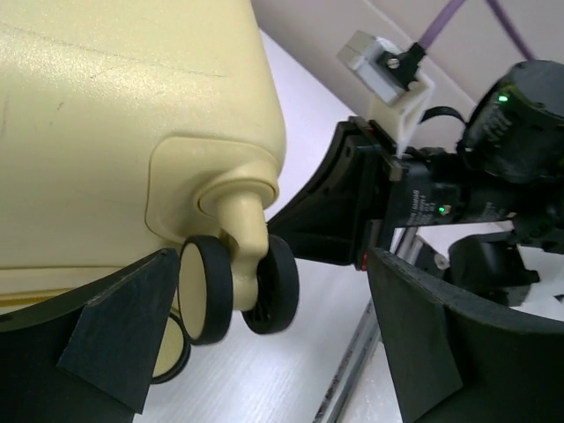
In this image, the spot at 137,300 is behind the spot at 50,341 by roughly 1.5 in.
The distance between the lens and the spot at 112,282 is 4.0 in.
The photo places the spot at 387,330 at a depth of 4.7 in.
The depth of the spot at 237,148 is 6.5 in.
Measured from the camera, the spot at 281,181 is 18.2 in away.
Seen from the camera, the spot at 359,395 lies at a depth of 14.2 in.
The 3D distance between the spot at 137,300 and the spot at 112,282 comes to 0.4 in.
